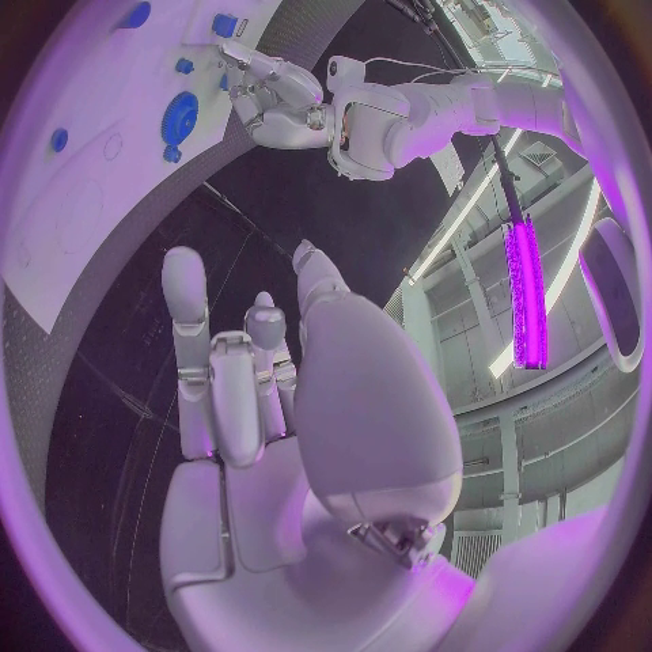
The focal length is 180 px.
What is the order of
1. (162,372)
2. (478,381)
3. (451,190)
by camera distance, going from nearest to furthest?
(162,372)
(451,190)
(478,381)

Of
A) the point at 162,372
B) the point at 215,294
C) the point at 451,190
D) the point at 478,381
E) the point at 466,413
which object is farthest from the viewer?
the point at 478,381

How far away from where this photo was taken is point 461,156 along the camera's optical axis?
2.541ft

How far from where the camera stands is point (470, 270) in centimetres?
191.4

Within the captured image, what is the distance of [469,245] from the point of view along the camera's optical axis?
245.1 centimetres

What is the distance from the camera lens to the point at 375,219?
100.4cm

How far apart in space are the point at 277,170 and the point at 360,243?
596 mm

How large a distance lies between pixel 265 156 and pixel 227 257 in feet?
1.54

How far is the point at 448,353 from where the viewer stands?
239.3 centimetres

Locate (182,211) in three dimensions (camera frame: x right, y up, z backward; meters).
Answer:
(-0.674, 0.448, -0.677)

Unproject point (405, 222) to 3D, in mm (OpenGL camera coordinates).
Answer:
(541, 525, -1017)

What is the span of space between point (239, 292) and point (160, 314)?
1.215ft

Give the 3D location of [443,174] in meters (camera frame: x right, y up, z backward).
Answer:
(0.771, 0.757, -0.841)

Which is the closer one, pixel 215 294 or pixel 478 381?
pixel 215 294

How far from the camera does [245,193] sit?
85.5 cm

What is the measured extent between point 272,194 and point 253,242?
0.773 ft

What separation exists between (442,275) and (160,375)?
3.63 meters

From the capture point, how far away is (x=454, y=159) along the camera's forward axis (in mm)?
788

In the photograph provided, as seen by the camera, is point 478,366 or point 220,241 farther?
point 478,366

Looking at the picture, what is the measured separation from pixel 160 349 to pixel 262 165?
2.804 ft

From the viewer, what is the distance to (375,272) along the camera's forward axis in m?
1.19

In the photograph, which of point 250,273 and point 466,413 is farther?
point 466,413

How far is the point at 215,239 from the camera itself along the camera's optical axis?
77.8cm
